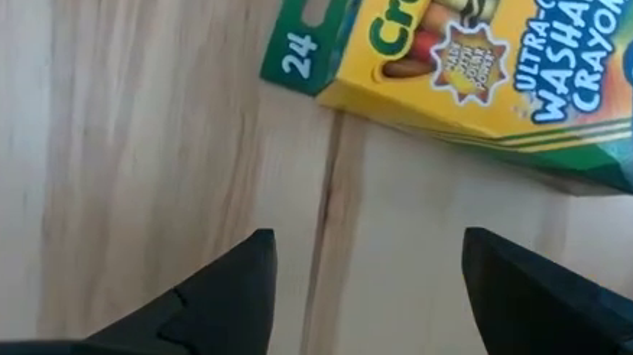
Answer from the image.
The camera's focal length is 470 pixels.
lens-to-pixel (x=227, y=6) distance (millimeters): 136
lens-to-pixel (x=295, y=45) distance (millimeters): 139
lens-to-pixel (x=6, y=155) distance (millimeters): 125
lens-to-pixel (x=41, y=168) distance (millimeters): 127
lens-to-pixel (x=606, y=251) distance (millimeters): 163
